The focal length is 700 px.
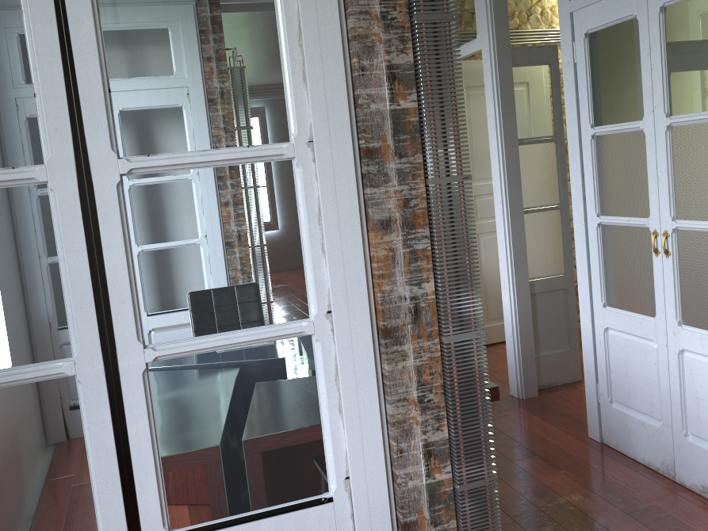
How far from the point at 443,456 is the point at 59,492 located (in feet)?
3.04

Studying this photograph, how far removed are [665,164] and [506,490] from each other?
1615 mm

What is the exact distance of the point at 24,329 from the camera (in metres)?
1.54

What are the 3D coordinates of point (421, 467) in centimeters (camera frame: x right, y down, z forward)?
(17, 52, 182)

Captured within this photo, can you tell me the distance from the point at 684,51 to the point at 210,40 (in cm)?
205

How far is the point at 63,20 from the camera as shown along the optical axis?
58.4 inches

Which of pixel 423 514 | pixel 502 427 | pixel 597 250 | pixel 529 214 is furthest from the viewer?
pixel 529 214

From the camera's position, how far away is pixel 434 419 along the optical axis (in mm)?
1817

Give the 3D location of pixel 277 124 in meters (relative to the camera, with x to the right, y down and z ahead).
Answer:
(-0.18, -0.33, 1.66)

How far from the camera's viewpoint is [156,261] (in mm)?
1608

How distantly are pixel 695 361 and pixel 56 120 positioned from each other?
2640mm

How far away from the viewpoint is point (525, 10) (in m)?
5.58

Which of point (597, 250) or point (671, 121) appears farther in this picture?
point (597, 250)

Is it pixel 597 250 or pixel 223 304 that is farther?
pixel 597 250

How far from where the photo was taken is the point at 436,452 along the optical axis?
1828 mm

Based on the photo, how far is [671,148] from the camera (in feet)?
9.56

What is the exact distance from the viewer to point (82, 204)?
60.4 inches

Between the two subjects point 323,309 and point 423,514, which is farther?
point 423,514

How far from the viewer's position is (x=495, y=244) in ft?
18.6

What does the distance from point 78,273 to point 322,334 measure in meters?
0.58

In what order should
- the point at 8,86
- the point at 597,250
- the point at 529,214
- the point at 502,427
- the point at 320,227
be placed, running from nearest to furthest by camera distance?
the point at 8,86
the point at 320,227
the point at 597,250
the point at 502,427
the point at 529,214

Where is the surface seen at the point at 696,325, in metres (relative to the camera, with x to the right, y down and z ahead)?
(1.42, 0.25, 2.94)

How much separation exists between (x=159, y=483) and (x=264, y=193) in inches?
28.4
